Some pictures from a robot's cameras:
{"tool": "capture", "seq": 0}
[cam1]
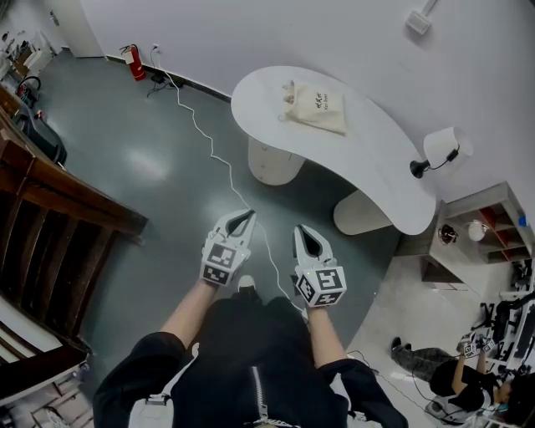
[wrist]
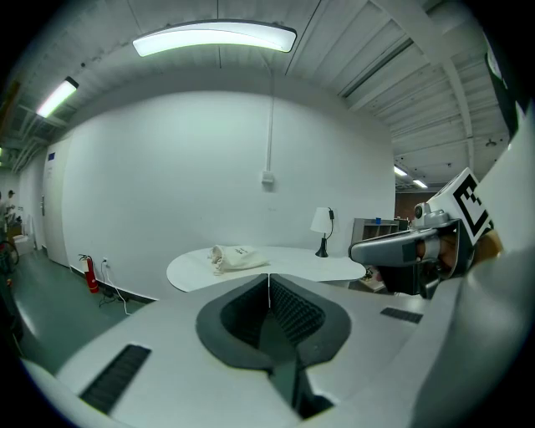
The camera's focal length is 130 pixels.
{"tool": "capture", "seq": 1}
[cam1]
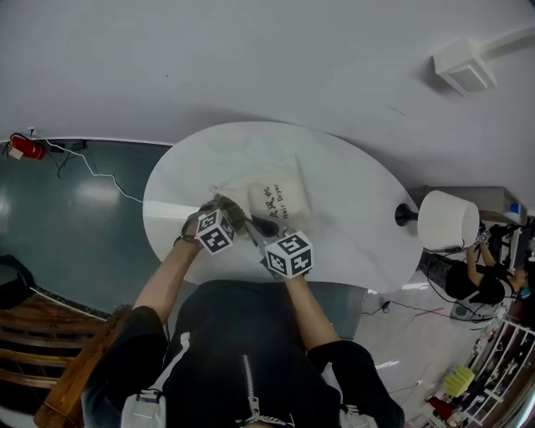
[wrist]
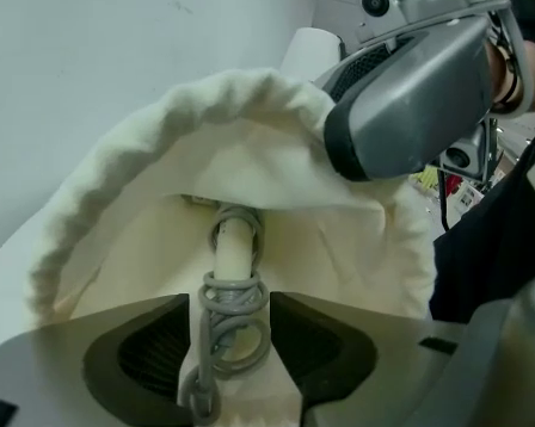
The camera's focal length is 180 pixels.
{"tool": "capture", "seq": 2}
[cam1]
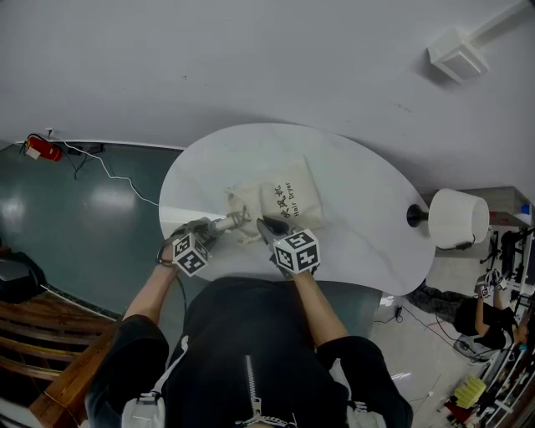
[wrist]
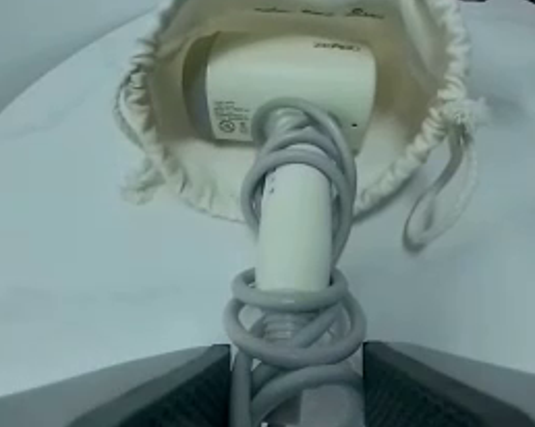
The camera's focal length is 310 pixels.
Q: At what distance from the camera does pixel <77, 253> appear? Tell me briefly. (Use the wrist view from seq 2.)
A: About 176 mm from the camera.
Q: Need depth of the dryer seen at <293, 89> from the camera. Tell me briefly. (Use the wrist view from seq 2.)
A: Roughly 172 mm from the viewpoint.
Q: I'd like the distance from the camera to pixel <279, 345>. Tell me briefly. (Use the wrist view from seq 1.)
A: Its depth is about 87 mm.
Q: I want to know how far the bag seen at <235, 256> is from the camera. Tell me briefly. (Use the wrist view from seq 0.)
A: 660 mm from the camera.
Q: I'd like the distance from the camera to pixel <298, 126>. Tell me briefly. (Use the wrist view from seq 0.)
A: Somewhere near 1058 mm.
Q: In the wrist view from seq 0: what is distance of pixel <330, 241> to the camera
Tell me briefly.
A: I'd estimate 1203 mm.
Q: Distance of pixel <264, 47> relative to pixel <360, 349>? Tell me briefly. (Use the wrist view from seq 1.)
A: That's roughly 970 mm.
